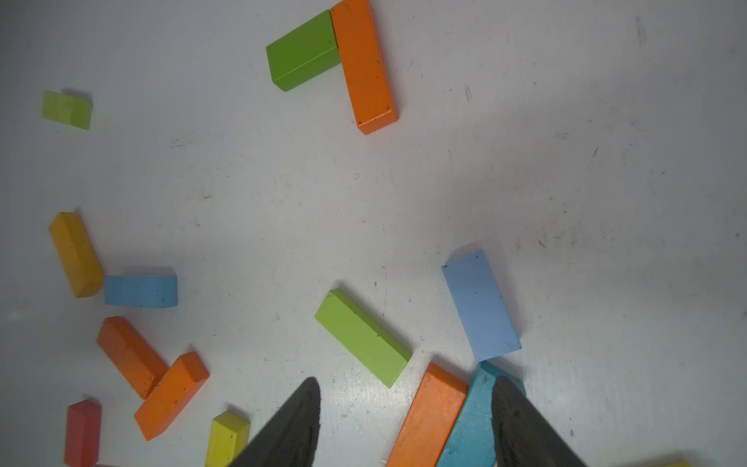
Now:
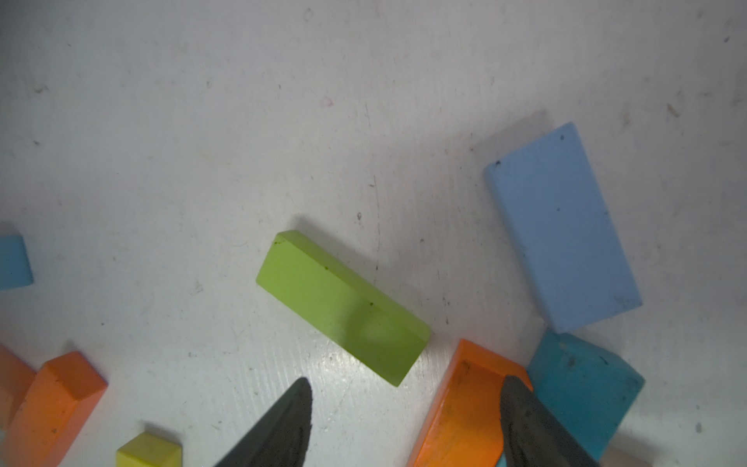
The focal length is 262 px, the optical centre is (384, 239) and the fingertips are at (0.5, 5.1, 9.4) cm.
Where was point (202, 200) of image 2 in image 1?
[287, 265]
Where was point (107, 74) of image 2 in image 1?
[245, 193]
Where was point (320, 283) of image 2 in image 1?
[350, 321]
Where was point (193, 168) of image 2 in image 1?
[284, 247]
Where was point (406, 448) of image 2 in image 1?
[394, 433]
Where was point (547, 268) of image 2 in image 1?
[470, 323]
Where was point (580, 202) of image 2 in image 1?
[487, 290]
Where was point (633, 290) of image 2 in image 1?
[516, 340]
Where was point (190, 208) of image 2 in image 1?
[279, 269]
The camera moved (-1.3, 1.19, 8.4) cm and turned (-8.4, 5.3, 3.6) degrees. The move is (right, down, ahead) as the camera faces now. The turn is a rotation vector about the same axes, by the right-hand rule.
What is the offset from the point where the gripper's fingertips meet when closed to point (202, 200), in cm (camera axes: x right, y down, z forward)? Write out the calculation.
Same point in image 1: (287, 265)
Lens distortion: small
Without the rotation = (287, 265) rotated by (8.4, -5.3, -3.6) degrees = (260, 234)
Disparity in x = 260 - 202 = 58 px
Pixels from centre = 260 - 384 = -124 px
Depth = (focal length * move right - pixels from centre * move ahead) / disparity = (262 * (-1.3) - (-124) * 8.4) / 58 = (-340.6 - (-1041.6)) / 58 = 701 / 58 = 12.1 cm
Right of the camera = (x - centre x) * depth / focal length = (202 - 384) * 12.1 / 262 = -8.4 cm
Down from the camera = (y - centre y) * depth / focal length = (200 - 239) * 12.1 / 262 = -1.8 cm
From the fingertips = (right, down, depth) - fingertips = (-8.4, -1.8, 12.1) - (0.5, 5.1, 9.4) = (-8.9, -6.9, 2.7) cm
Between the fingers? no
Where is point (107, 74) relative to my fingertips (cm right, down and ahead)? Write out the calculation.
Same point in image 1: (245, 193)
Lens distortion: small
Without the rotation = (245, 193) rotated by (8.4, -5.3, -3.6) degrees = (202, 159)
Disparity in x = 202 - 107 = 95 px
Pixels from centre = 202 - 384 = -182 px
Depth = (focal length * move right - pixels from centre * move ahead) / disparity = (262 * (-1.3) - (-182) * 8.4) / 95 = (-340.6 - (-1528.8)) / 95 = 1188.2 / 95 = 12.5 cm
Right of the camera: about -13.3 cm
Down from the camera: about -7.3 cm
From the fingertips = (right, down, depth) - fingertips = (-13.3, -7.3, 12.5) - (0.5, 5.1, 9.4) = (-13.8, -12.4, 3.1) cm
Between the fingers? no
